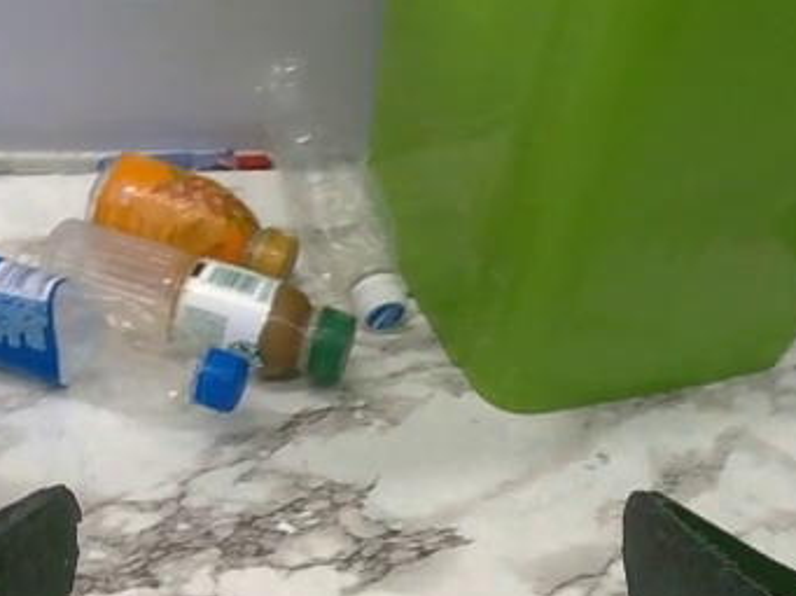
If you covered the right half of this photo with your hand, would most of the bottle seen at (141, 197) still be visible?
yes
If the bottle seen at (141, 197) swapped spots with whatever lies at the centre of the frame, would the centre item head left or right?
left
